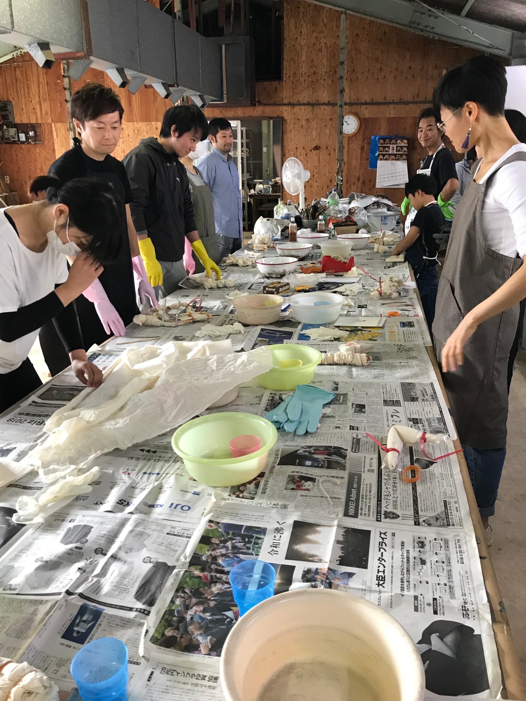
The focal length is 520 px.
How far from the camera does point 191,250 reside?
3.59 m

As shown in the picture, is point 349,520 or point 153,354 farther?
point 153,354

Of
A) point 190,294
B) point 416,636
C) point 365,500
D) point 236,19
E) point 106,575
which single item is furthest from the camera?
point 236,19

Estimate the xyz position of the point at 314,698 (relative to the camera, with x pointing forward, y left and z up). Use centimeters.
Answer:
(68, -7, -46)

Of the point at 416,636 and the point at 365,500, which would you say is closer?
the point at 416,636

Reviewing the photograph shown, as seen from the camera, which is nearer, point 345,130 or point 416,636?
point 416,636

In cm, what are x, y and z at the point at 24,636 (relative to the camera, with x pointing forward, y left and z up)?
(77, 36, -43)

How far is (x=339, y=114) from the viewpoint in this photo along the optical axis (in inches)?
313

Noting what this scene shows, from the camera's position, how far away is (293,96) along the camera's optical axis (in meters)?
8.06

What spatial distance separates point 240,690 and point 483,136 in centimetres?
161

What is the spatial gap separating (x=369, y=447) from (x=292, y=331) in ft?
3.09

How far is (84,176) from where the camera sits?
232 centimetres

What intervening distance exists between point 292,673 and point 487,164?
152cm

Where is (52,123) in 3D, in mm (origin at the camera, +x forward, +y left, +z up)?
(9141, 3719, 4004)

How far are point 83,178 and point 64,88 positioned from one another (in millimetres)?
8474

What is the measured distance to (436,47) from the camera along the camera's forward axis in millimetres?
7414

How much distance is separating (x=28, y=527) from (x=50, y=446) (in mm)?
240

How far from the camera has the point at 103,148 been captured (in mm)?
2396

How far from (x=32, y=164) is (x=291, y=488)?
1011 cm

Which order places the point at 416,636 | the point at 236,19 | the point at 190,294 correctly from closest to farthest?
1. the point at 416,636
2. the point at 190,294
3. the point at 236,19

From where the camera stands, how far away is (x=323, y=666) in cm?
71

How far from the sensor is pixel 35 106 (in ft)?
29.8

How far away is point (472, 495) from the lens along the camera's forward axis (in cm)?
108
